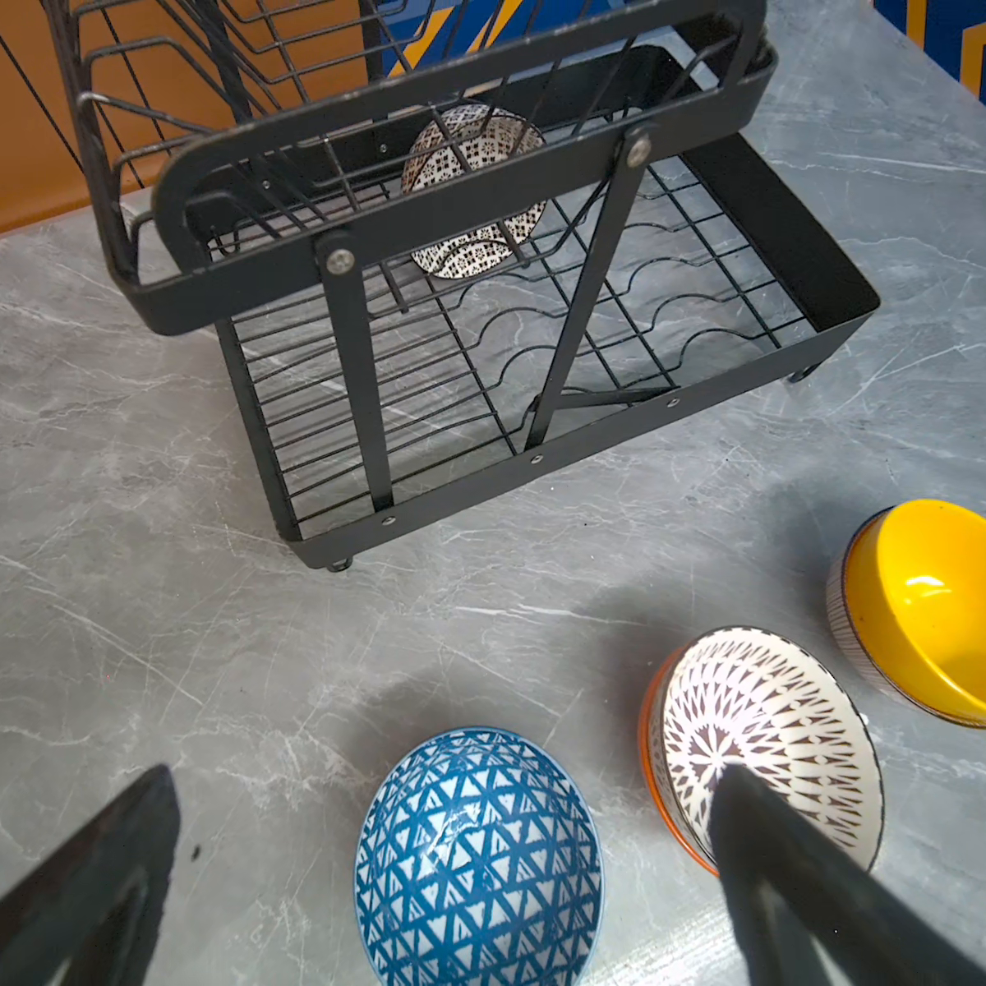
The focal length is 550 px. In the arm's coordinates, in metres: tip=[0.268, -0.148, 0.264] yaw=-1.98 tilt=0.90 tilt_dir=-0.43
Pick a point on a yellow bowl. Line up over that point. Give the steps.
Yellow bowl: pixel (962, 624)
Spot straight below the gripper: (440, 767)
Offset right in the picture ≈ 0.303 m
Offset up in the picture ≈ 0.070 m
Picture right, in the arm's axes = (cos(yaw), sin(yaw)) = (cos(-1.98), sin(-1.98)) = (-0.398, -0.917)
Picture up, in the arm's axes = (-sin(yaw), cos(yaw)) = (0.917, -0.398)
Move = offset right × picture right + offset up × picture up = 0.303 × (-0.398, -0.917) + 0.070 × (0.917, -0.398) = (-0.056, -0.306) m
Target = tip + move = (0.268, -0.148) + (-0.056, -0.306) = (0.212, -0.454) m
Length of the move = √((-0.056)² + (-0.306)²) = 0.311 m
Lined up already (within 0.02 m)? 0.311 ≥ 0.02, so no
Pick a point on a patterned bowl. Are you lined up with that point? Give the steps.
Patterned bowl: pixel (480, 864)
Spot straight below the gripper: (440, 767)
Offset right in the picture ≈ 0.022 m
Offset up in the picture ≈ -0.044 m
Picture right, in the arm's axes = (cos(yaw), sin(yaw)) = (cos(-1.98), sin(-1.98)) = (-0.398, -0.917)
Picture up, in the arm's axes = (-sin(yaw), cos(yaw)) = (0.917, -0.398)
Move = offset right × picture right + offset up × picture up = 0.022 × (-0.398, -0.917) + (-0.044) × (0.917, -0.398) = (-0.049, -0.003) m
Target = tip + move = (0.268, -0.148) + (-0.049, -0.003) = (0.219, -0.151) m
Length of the move = √((-0.049)² + (-0.003)²) = 0.049 m
Lined up (within 0.02 m)? 0.049 ≥ 0.02, so no
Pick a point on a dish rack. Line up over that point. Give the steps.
Dish rack: pixel (420, 388)
Spot straight below the gripper: (440, 767)
Offset right in the picture ≈ -0.017 m
Offset up in the picture ≈ 0.239 m
Picture right, in the arm's axes = (cos(yaw), sin(yaw)) = (cos(-1.98), sin(-1.98)) = (-0.398, -0.917)
Picture up, in the arm's axes = (-sin(yaw), cos(yaw)) = (0.917, -0.398)
Move = offset right × picture right + offset up × picture up = -0.017 × (-0.398, -0.917) + 0.239 × (0.917, -0.398) = (0.226, -0.080) m
Target = tip + move = (0.268, -0.148) + (0.226, -0.080) = (0.494, -0.228) m
Length of the move = √(0.226² + (-0.080)²) = 0.240 m
Lined up already (within 0.02 m)? 0.240 ≥ 0.02, so no
